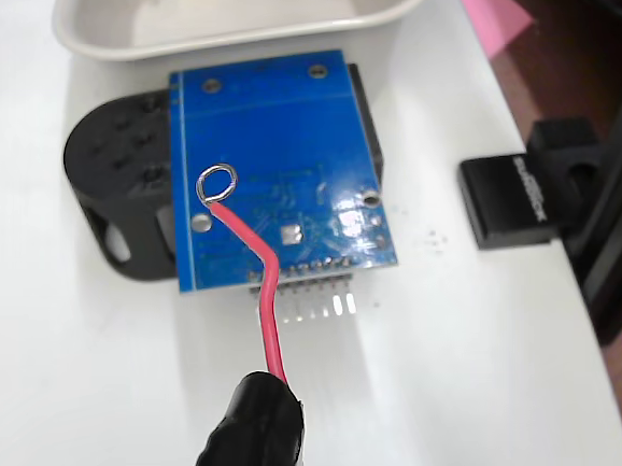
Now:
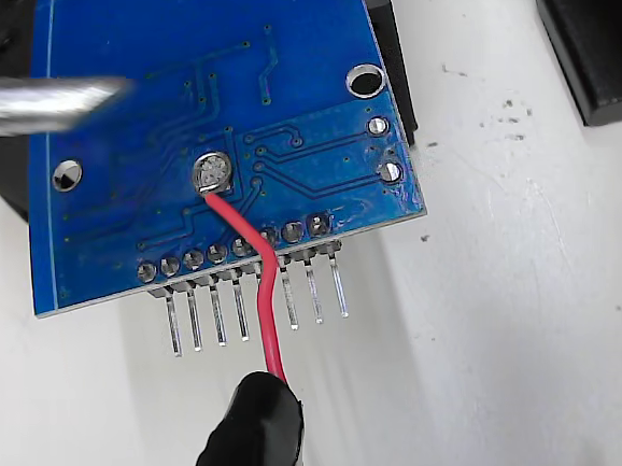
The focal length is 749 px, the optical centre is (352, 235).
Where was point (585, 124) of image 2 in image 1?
[479, 248]
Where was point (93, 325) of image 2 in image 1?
[158, 335]
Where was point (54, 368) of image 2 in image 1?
[126, 359]
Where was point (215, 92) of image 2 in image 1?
[291, 193]
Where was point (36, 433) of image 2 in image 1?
[107, 400]
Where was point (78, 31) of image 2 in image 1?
[202, 144]
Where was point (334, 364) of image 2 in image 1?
[319, 368]
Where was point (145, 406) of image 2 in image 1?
[194, 386]
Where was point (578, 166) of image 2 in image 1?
[472, 271]
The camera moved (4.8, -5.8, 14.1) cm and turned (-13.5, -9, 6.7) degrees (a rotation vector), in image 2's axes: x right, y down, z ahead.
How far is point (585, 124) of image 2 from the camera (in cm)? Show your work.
Same point in image 1: (479, 248)
Lens distortion: too large to triangulate
Estimated depth ≈ 22.5 cm
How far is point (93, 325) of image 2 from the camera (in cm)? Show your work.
Same point in image 1: (158, 335)
Lens distortion: too large to triangulate
Estimated depth ≈ 23.0 cm
